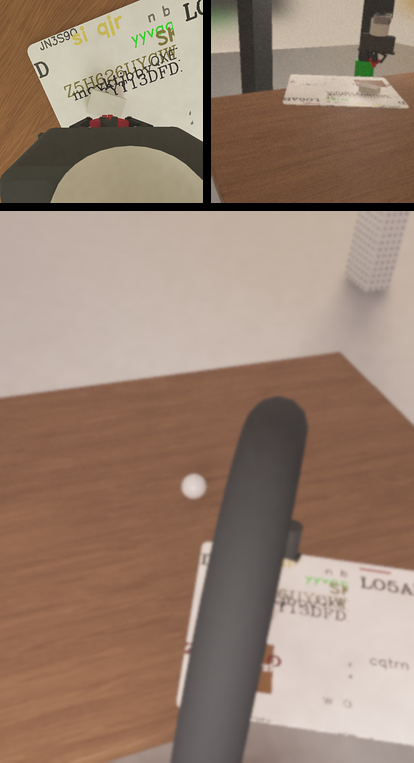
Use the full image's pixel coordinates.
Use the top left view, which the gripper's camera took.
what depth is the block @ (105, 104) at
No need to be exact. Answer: 21 cm
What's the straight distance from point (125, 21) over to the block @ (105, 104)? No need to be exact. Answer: 14 cm
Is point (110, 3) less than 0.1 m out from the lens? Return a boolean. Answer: false
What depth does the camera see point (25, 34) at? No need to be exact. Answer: 20 cm
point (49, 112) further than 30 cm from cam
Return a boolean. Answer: false
